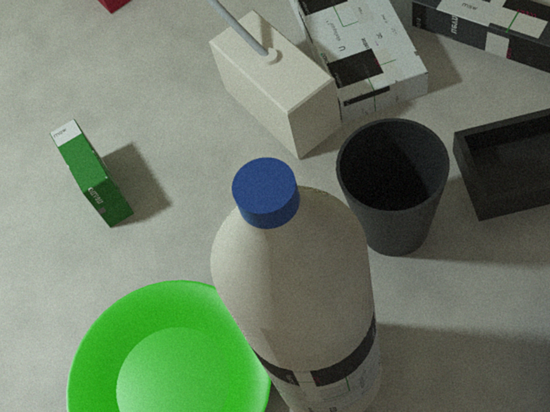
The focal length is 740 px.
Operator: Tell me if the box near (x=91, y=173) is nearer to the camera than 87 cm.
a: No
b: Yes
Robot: b
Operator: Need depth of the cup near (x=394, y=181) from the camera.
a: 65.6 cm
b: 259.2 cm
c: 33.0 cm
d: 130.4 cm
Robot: a
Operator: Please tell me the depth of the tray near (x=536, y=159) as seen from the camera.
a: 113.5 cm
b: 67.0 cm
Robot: b
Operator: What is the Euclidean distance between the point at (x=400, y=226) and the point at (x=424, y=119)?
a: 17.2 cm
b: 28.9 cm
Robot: a
